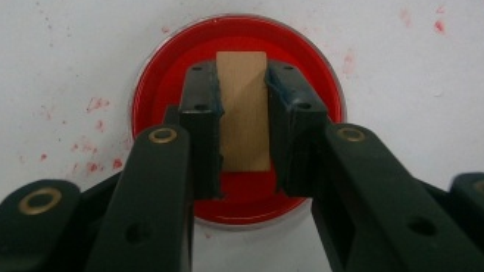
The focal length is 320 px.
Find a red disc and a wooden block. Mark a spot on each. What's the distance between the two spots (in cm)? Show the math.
Red disc: pixel (250, 206), depth ≈ 11.1 cm
Wooden block: pixel (242, 66), depth ≈ 10.4 cm
Offset in the image plane ≈ 4.8 cm
Depth offset = 11.1 - 10.4 = 0.7 cm
Total distance = sqrt(offset in the image plane^2 + depth offset^2) = sqrt(4.8^2 + 0.7^2) = 4.9 cm
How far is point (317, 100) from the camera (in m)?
0.09
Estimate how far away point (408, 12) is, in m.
0.14
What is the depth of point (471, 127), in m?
0.13
